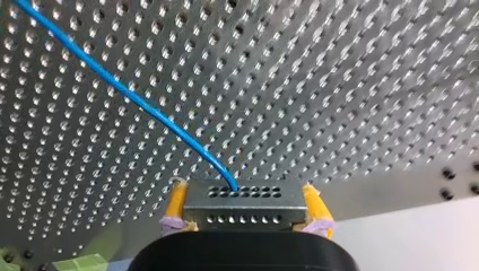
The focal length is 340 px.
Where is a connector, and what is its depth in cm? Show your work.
Position in the image: (244, 217)
Opposite edges: (184, 205), (305, 205)
Span in the image = 305 − 184 = 121 px
Actual span ≈ 4.2 cm
Depth = focal length × actual span / span in the image = 340 × 4.2 / 121 = 11.8 cm
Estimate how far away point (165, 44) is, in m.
0.275
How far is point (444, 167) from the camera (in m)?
0.346
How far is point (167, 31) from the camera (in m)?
0.269
